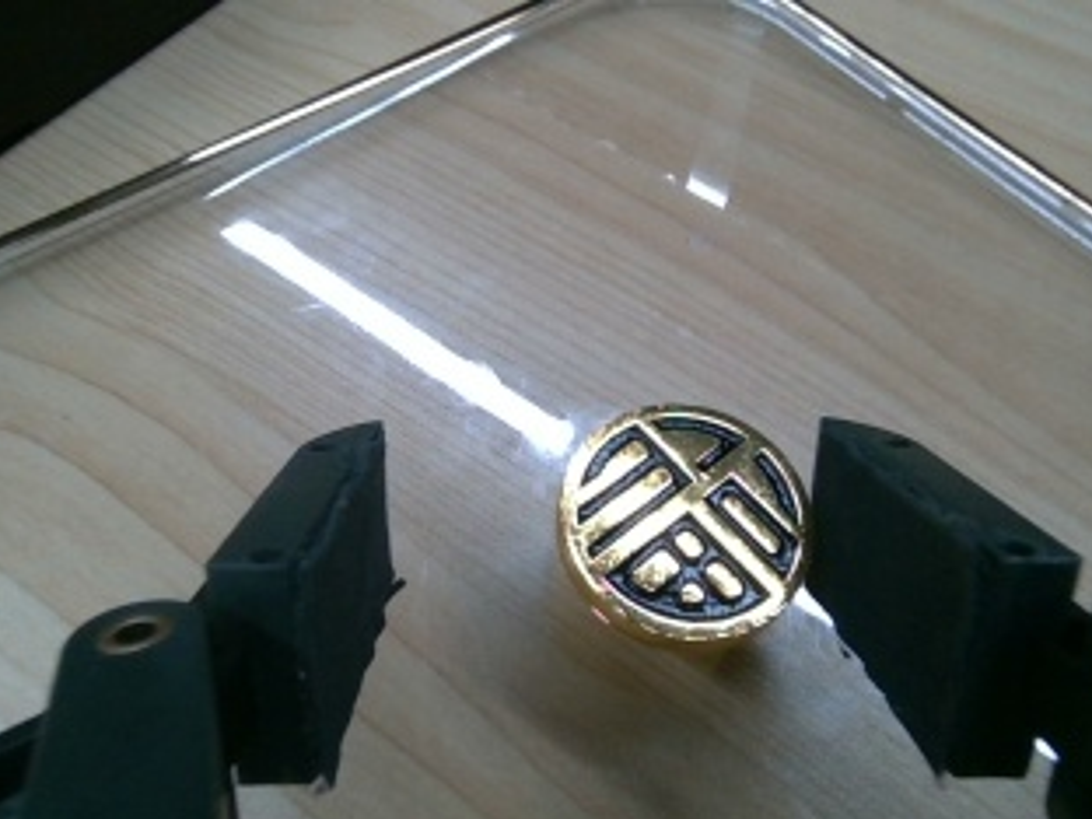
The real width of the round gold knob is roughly 31 mm.
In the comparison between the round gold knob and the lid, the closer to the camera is the round gold knob.
